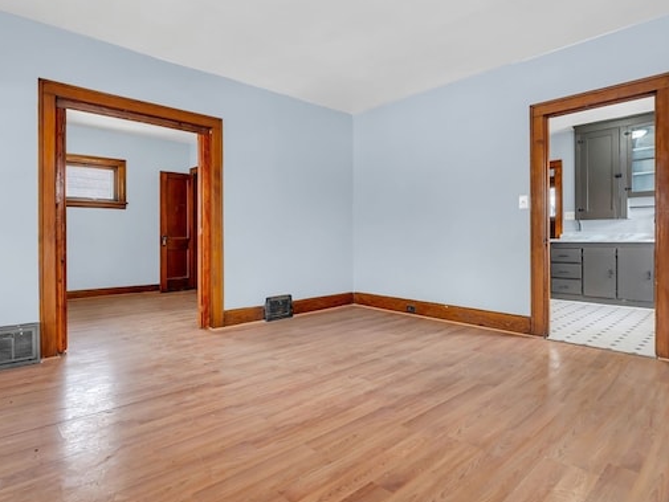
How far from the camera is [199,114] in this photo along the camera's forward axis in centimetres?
401

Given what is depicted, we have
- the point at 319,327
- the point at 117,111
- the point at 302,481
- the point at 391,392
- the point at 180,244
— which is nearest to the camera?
the point at 302,481

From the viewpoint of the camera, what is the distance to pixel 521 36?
3.47 metres

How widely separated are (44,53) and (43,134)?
2.10ft

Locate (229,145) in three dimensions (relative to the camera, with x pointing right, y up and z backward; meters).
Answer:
(-1.14, 1.15, -4.27)

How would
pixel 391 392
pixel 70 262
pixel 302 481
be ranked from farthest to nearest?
pixel 70 262, pixel 391 392, pixel 302 481

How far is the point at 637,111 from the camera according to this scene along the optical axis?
5747 millimetres

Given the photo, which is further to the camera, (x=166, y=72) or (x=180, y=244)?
(x=180, y=244)

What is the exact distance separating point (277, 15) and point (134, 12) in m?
1.06

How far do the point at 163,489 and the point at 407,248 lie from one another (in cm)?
394

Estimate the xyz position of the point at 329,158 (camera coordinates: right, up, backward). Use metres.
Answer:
(-0.08, 1.23, -5.30)

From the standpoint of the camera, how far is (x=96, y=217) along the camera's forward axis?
6226 millimetres

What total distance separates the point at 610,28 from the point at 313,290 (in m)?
3.83

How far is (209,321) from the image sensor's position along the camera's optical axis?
4.16 m

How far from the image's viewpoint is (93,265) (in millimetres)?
6193

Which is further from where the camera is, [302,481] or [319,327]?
[319,327]

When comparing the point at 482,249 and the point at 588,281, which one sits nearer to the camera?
the point at 482,249

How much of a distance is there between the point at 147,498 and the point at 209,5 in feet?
9.95

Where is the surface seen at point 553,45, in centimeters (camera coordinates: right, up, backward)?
(193, 182, -367)

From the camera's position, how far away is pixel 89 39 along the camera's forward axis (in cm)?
323

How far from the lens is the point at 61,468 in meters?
1.62

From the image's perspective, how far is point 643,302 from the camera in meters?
5.64

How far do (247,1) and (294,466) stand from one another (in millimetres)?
2939
